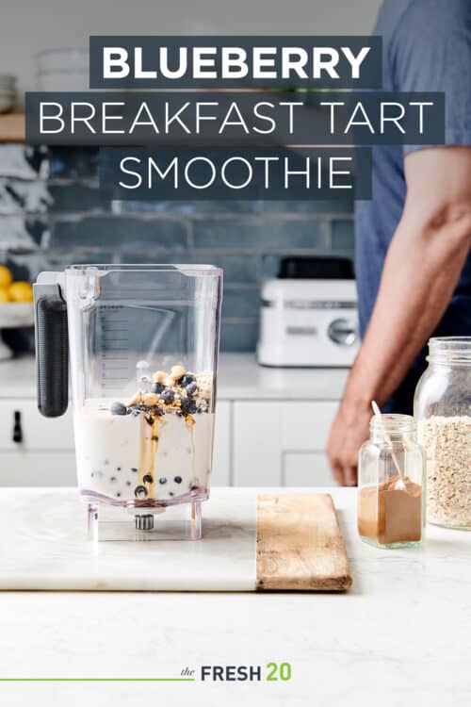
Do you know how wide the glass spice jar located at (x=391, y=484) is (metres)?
0.055 m.
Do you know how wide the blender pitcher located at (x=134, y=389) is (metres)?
0.152 m.
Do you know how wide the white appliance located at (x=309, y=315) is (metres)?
0.206 m.
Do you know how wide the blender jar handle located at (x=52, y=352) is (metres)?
0.028 m.
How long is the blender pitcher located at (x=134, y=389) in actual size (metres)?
0.235 m.
